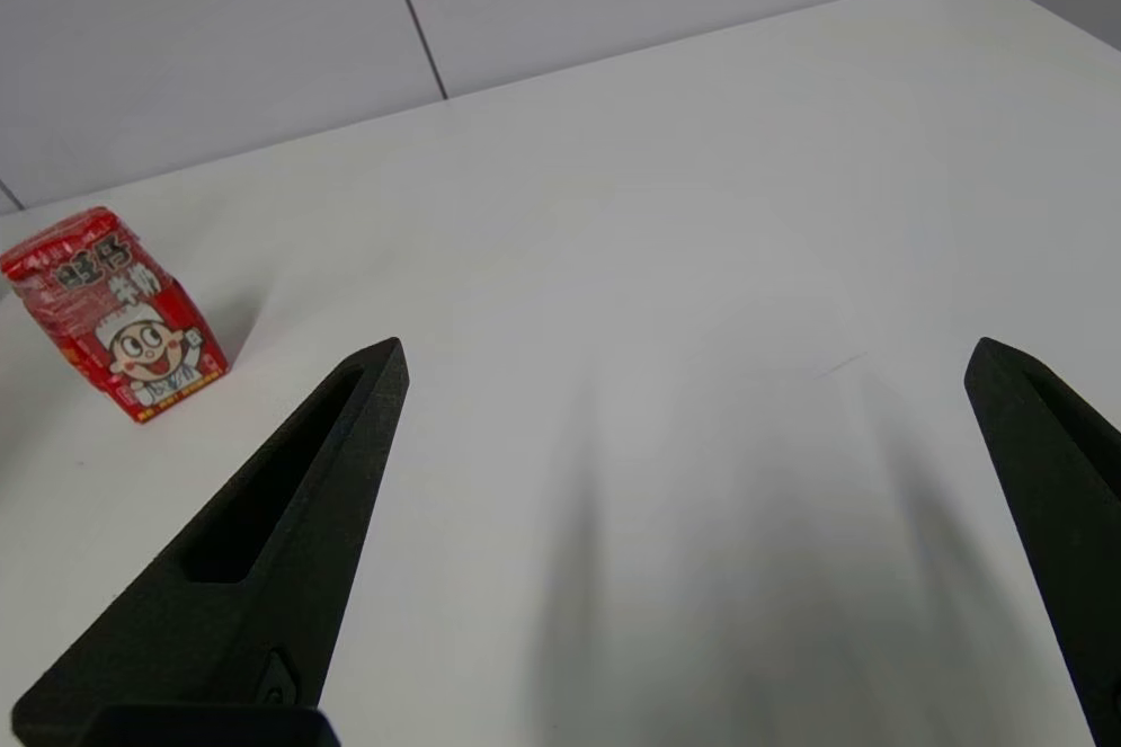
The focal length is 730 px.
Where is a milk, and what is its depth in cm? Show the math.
Pixel: (113, 310)
Edges: (63, 354), (164, 271)
Size in the image = sqrt((164 - 63)**2 + (354 - 271)**2) = 131 px
Physical size ~ 5.1 cm
Depth = focal length * physical size / size in the image = 730 * 5.1 / 131 = 28.4 cm
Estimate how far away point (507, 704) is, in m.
0.193
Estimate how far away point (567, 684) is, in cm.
19.4
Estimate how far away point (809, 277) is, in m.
0.303
